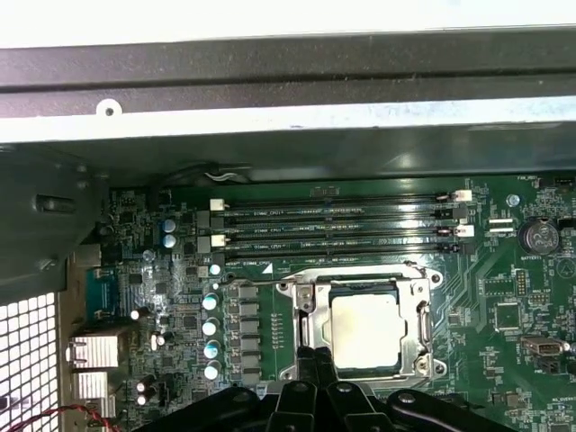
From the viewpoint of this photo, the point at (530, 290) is 221 mm away.
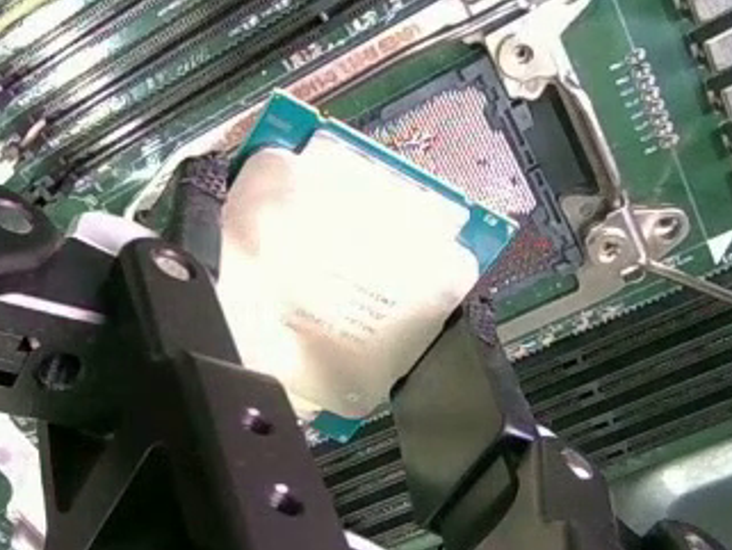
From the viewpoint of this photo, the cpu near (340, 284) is 147 mm away.
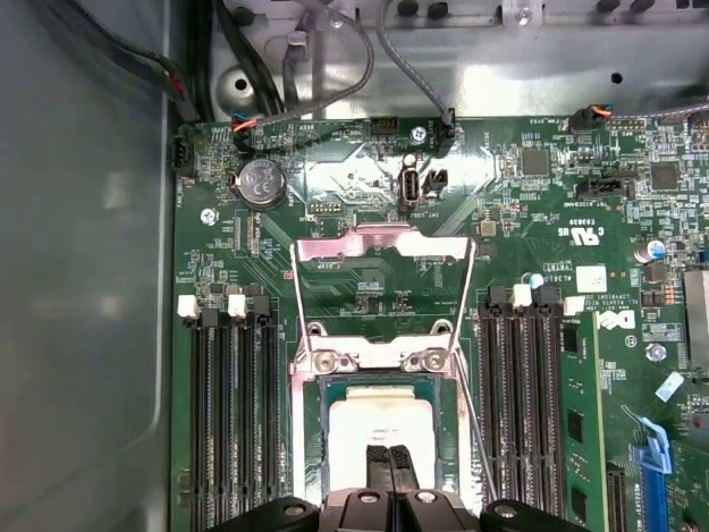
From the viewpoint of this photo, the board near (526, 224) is 198 mm away.
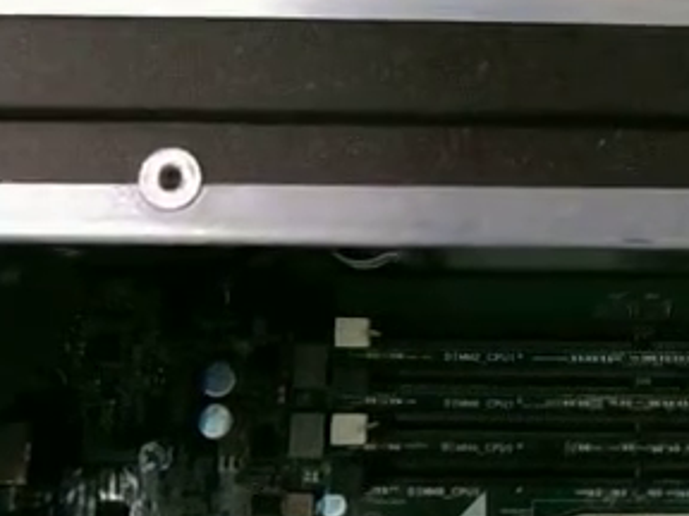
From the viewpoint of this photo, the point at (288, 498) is 221 mm away.
